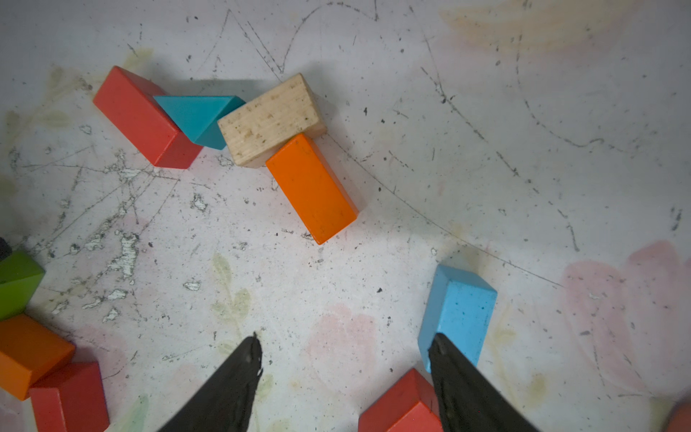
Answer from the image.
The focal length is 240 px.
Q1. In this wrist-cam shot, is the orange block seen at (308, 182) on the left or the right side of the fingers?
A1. left

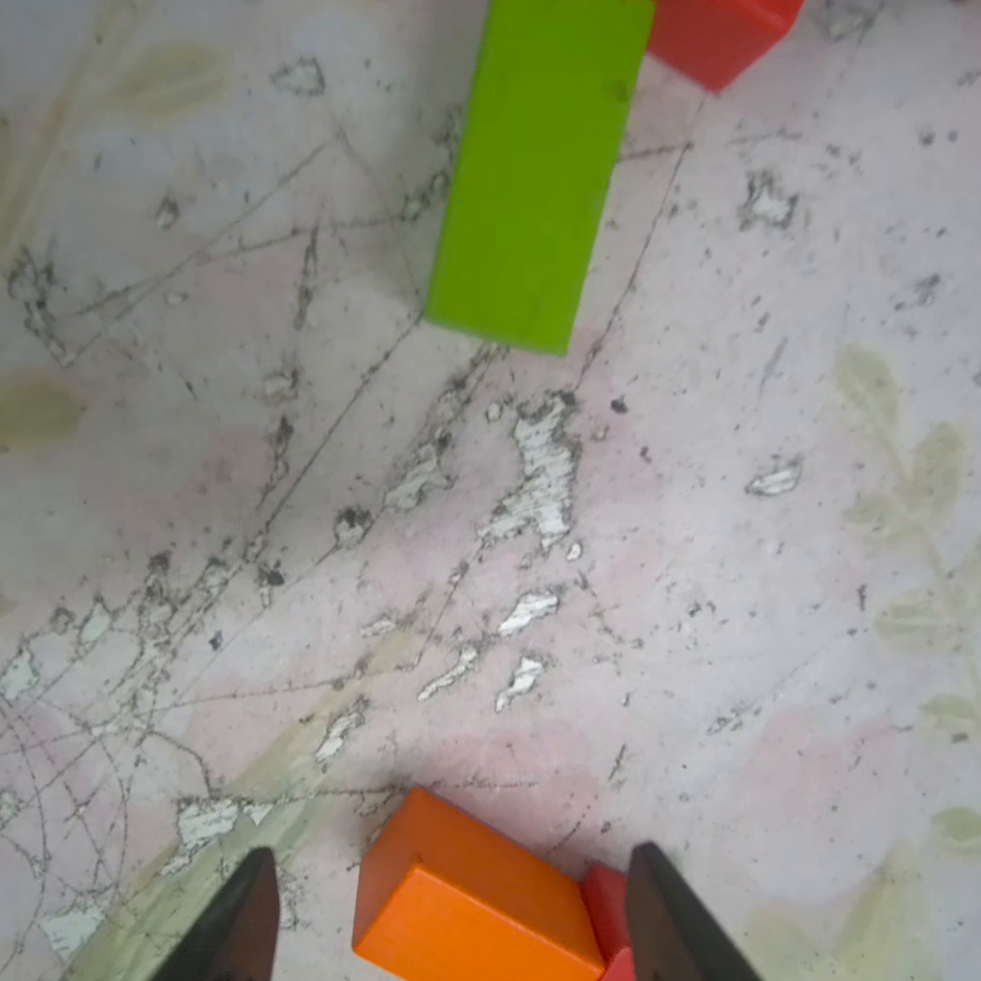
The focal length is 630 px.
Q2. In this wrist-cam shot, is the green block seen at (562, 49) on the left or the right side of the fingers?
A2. right

